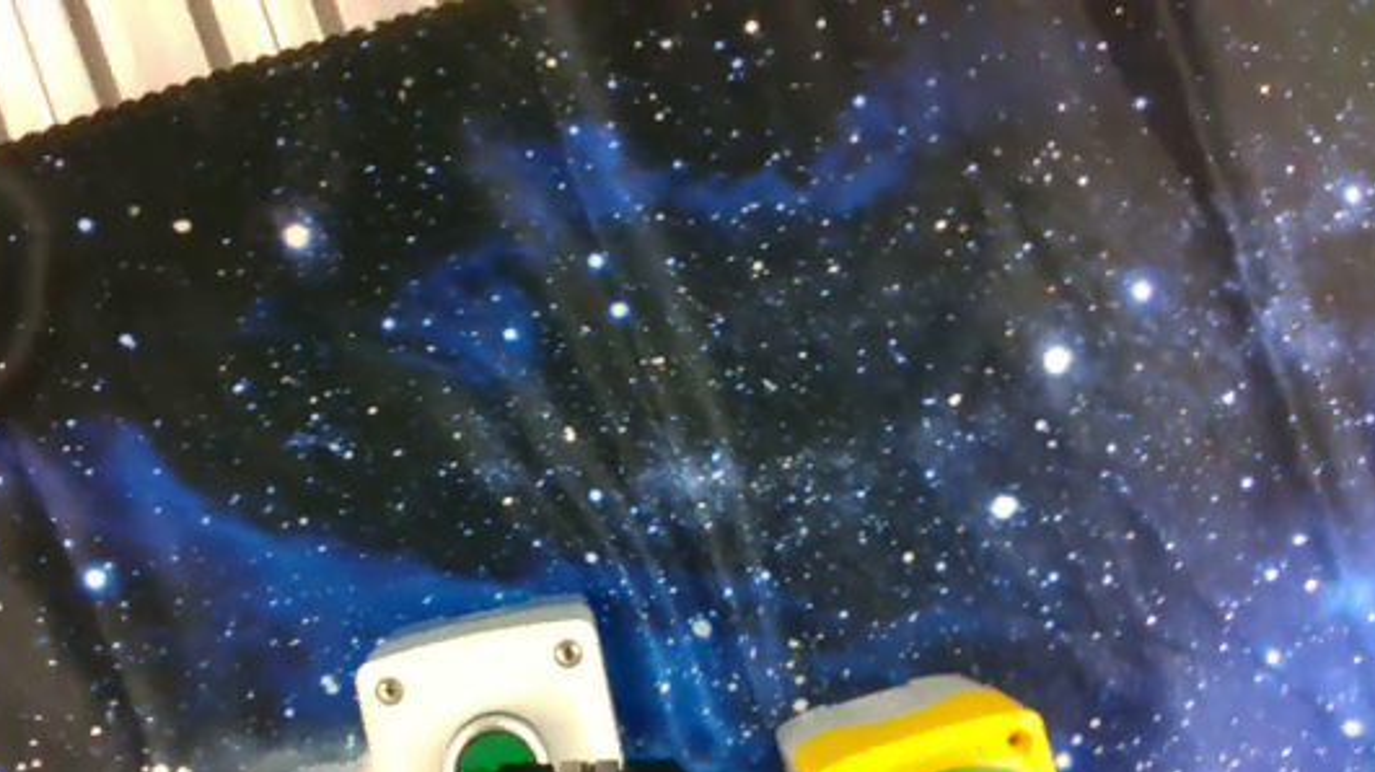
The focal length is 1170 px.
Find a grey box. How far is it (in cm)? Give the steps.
Pixel: (480, 698)
Edge pixels: (362, 733), (605, 670)
Size in the image = √((605 - 362)² + (733 - 670)²) = 251 px
Physical size ≈ 7.4 cm
Depth = focal length · physical size / size in the image = 1170 · 7.4 / 251 = 34.5 cm
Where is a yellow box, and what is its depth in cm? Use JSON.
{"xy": [917, 739], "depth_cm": 33.4}
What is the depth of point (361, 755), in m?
0.41
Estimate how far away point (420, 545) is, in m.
0.41
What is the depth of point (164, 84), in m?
0.39
